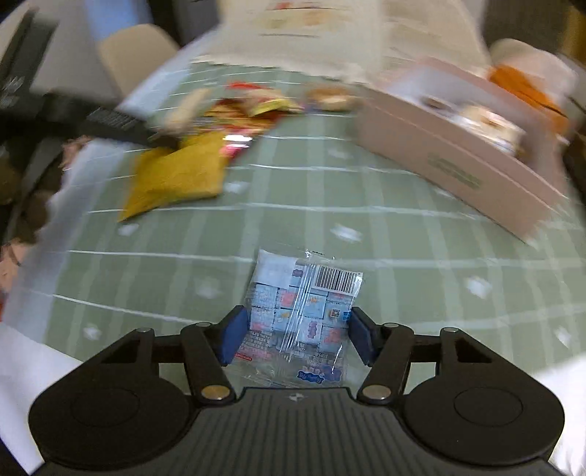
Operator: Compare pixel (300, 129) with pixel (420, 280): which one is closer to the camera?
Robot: Pixel (420, 280)
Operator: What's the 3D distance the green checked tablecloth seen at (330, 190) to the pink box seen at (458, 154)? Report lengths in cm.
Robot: 12.0 cm
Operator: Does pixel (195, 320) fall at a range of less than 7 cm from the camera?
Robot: No
